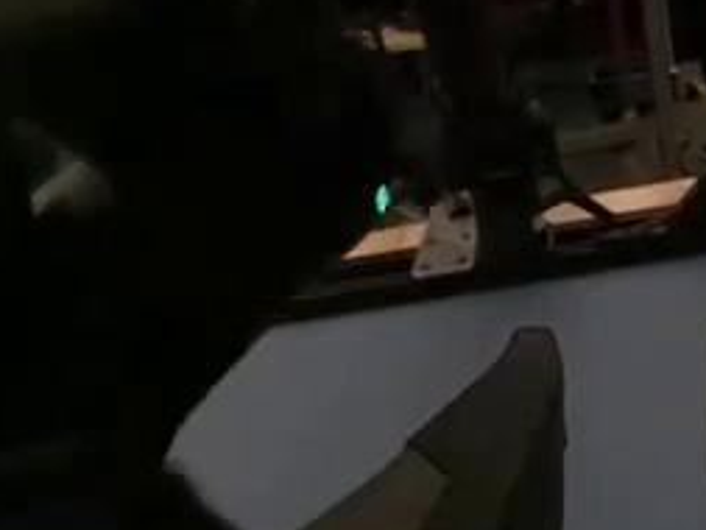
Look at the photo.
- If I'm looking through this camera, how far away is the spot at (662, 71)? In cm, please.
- ~266.0 cm.
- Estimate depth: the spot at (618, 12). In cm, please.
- ~270.3 cm.
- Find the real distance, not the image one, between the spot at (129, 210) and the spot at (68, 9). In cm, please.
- ~6.3 cm.
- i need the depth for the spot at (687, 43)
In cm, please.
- ~269.2 cm.
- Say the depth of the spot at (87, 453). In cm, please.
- ~17.3 cm.
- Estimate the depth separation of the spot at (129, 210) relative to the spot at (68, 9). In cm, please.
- ~5.8 cm.
